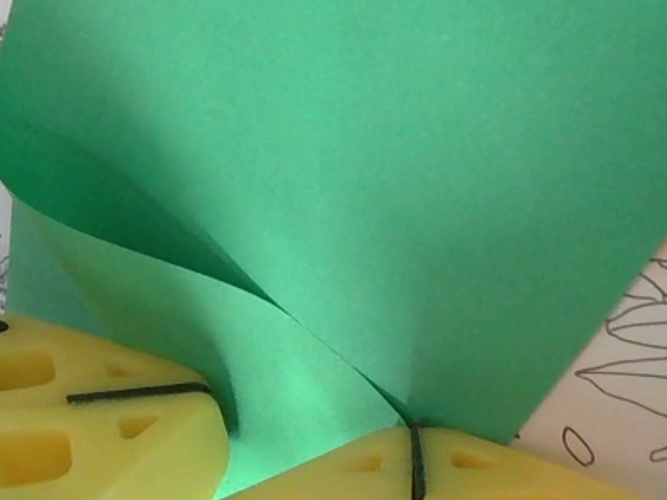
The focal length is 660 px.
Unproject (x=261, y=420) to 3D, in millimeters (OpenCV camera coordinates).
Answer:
(-11, 28, 112)

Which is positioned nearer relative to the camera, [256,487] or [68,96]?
[256,487]

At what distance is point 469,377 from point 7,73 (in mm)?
90

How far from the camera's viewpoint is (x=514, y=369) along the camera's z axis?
0.079m

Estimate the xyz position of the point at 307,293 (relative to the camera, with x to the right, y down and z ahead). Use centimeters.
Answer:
(-0.3, 0.6, 9.5)

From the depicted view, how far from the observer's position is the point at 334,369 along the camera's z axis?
98mm

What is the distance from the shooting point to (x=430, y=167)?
0.075 meters

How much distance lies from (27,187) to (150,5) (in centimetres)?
4.5

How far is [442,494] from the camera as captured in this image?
71 millimetres

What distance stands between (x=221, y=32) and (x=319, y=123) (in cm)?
1.8

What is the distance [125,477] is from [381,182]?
0.170ft

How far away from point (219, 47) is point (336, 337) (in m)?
0.042

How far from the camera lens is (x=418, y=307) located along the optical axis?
0.275 feet

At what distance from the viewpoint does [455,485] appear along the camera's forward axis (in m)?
0.072

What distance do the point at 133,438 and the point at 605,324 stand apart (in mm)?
71

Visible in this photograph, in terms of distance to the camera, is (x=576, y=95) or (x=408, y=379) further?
(x=408, y=379)

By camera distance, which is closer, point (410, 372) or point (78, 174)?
point (410, 372)

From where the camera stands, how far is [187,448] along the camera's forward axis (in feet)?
0.343

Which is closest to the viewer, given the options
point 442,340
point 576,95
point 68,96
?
point 576,95

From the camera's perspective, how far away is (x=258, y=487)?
7.5 centimetres

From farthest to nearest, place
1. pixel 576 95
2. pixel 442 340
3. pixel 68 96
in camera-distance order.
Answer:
pixel 68 96 > pixel 442 340 > pixel 576 95

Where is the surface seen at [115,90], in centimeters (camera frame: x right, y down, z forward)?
(-3.2, -2.4, 10.1)

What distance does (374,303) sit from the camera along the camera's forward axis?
0.289ft
